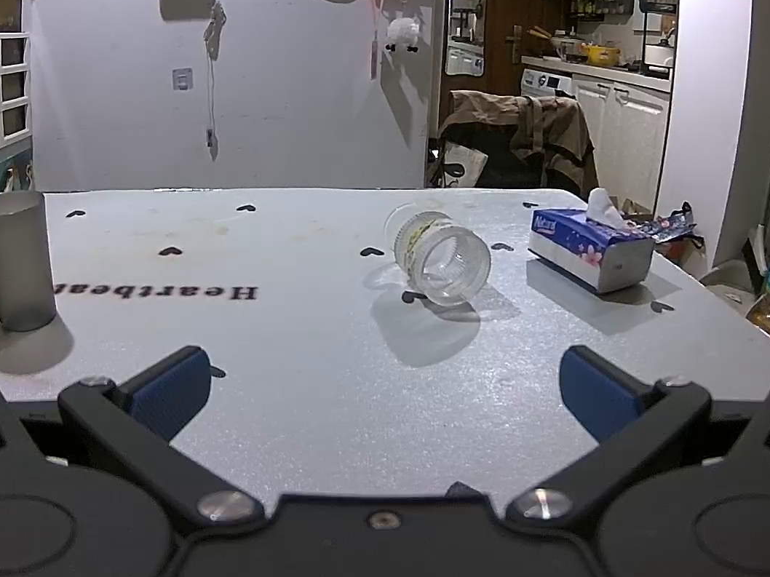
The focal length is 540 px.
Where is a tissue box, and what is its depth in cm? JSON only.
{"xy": [590, 247], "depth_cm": 52.3}
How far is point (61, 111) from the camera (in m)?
1.279
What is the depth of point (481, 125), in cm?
143.3
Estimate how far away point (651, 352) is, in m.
0.420
